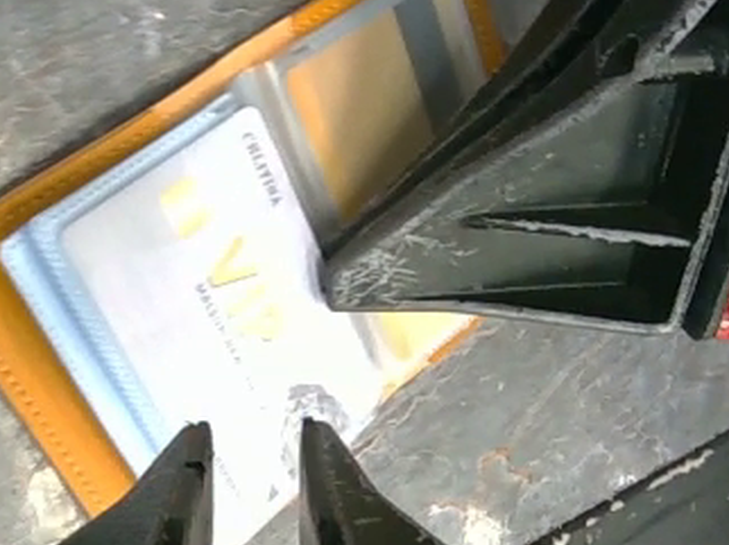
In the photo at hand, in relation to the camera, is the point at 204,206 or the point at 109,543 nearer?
the point at 109,543

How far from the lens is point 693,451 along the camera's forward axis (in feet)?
1.215

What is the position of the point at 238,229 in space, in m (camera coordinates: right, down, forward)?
(-0.029, -0.010, 0.200)

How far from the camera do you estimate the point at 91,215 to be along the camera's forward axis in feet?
0.581

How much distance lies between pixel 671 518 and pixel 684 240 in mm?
203

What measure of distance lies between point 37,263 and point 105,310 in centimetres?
1.8

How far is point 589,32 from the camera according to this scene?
0.201 meters

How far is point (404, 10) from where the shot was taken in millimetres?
230

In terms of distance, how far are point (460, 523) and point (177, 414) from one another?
0.122 m

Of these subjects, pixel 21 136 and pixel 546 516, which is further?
pixel 546 516

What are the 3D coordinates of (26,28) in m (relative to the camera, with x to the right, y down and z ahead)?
(-0.066, -0.048, 0.171)

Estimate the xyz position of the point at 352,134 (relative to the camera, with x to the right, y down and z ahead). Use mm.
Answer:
(-4, -33, 220)

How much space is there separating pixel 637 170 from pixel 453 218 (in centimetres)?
4.1

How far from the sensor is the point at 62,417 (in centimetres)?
18.4

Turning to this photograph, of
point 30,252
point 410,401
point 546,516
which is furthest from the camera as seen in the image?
point 546,516

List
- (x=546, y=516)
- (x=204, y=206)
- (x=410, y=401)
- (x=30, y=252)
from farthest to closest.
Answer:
(x=546, y=516) → (x=410, y=401) → (x=204, y=206) → (x=30, y=252)

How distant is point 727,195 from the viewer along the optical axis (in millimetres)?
194

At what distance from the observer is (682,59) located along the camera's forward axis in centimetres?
18.0

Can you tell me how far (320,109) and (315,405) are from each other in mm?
73

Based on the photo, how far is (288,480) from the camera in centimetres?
22.2

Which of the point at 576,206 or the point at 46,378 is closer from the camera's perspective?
the point at 46,378

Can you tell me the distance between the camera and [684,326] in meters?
0.212

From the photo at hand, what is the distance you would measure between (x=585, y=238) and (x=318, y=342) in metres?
0.067
